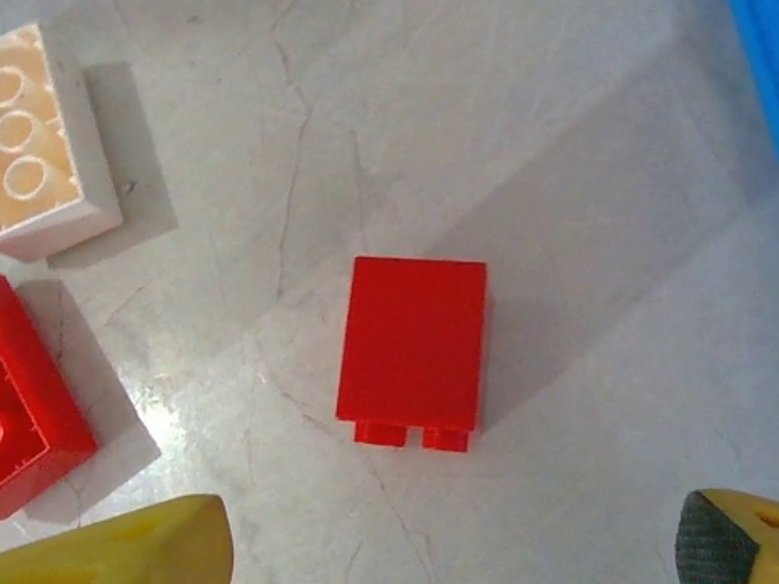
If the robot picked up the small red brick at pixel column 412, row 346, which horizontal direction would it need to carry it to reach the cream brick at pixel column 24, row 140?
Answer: left
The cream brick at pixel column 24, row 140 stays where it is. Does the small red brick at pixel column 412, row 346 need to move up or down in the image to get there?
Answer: up
